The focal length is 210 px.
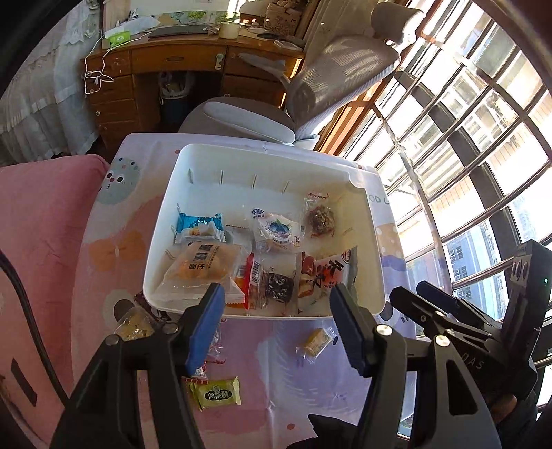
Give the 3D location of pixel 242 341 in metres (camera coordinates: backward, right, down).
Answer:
(-0.278, -0.047, 0.155)

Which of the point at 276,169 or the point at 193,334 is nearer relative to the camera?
the point at 193,334

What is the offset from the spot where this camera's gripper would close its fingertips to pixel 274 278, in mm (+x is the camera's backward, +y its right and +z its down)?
(-180, -1, 30)

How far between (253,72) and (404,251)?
3.185ft

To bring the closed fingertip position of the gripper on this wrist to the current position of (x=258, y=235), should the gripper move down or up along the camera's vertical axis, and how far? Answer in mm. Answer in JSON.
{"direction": "up", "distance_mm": 33}

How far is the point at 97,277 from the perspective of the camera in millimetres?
250

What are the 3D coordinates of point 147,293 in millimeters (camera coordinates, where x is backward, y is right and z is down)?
(-196, -140, 65)

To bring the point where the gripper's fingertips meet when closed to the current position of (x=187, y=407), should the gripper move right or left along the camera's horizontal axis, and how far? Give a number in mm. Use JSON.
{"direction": "left", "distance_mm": 27}

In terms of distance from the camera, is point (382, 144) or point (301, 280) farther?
point (382, 144)

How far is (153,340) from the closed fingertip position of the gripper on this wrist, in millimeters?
80

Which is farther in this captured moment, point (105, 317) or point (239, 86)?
point (239, 86)

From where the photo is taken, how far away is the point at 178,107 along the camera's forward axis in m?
1.160

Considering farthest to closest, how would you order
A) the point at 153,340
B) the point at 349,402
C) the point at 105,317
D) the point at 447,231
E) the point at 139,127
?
the point at 139,127 → the point at 447,231 → the point at 349,402 → the point at 105,317 → the point at 153,340

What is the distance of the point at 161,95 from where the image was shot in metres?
1.051

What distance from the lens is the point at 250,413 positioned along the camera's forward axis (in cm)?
23.0

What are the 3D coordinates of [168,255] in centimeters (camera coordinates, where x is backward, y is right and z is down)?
(-27.7, -15.3, 3.0)

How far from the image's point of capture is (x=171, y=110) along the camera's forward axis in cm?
116.8

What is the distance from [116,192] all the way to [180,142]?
0.572ft

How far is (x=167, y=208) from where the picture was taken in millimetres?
258

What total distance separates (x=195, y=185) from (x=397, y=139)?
622mm

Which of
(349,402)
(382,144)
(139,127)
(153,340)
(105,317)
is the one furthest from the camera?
(139,127)

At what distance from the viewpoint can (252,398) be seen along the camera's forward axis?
24.2cm

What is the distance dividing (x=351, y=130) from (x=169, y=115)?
3.991 feet

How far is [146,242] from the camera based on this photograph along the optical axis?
0.299 m

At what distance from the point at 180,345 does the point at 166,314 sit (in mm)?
220

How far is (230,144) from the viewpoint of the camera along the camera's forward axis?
429mm

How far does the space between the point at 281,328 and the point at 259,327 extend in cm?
3.3
